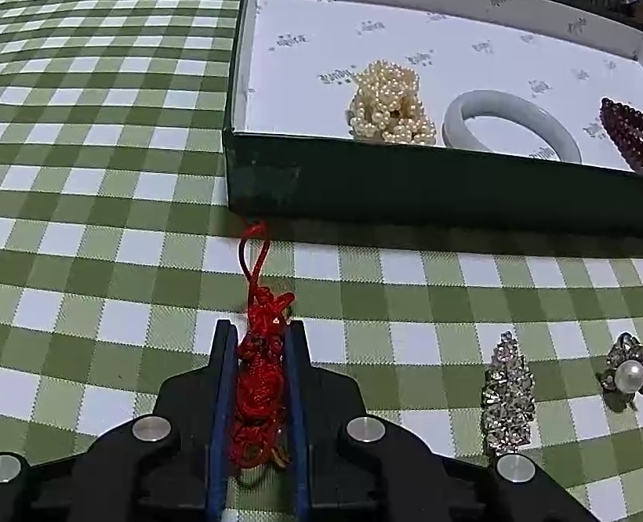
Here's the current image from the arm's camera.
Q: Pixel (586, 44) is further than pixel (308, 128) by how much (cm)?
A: approx. 12.2 centimetres
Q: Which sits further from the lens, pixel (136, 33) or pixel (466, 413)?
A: pixel (136, 33)
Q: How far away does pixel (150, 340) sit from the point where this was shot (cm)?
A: approx. 12.9 centimetres
